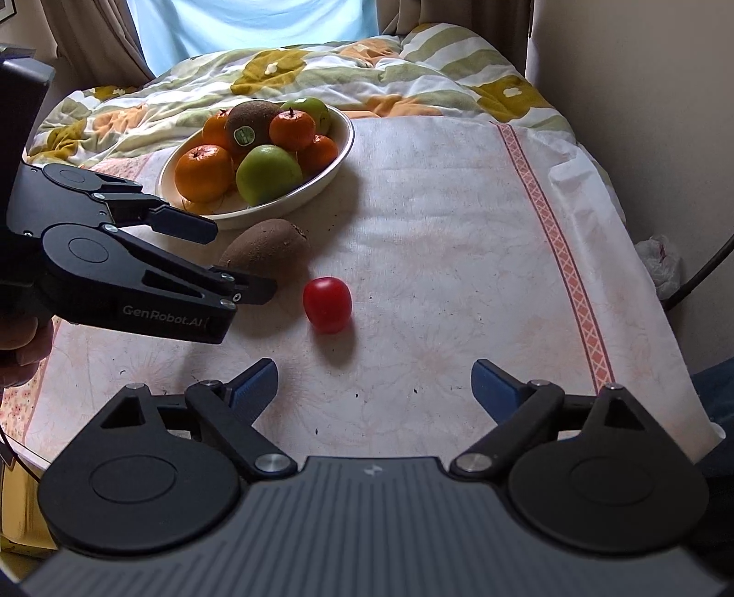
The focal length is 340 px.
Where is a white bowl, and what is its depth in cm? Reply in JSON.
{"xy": [342, 151], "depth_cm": 27.5}
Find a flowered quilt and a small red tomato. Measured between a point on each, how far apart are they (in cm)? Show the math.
Flowered quilt: at (321, 69), depth ≈ 77.6 cm
Small red tomato: at (327, 303), depth ≈ 20.4 cm
Gap in the image plane ≈ 58.5 cm
Depth gap = 77.6 − 20.4 = 57.2 cm
Distance = √(gap in the image plane² + depth gap²) = √(58.5² + 57.2²) = 81.8 cm
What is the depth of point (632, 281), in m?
0.177
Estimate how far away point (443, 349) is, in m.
0.206
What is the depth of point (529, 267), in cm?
23.8
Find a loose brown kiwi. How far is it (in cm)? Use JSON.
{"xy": [266, 248], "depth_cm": 21.5}
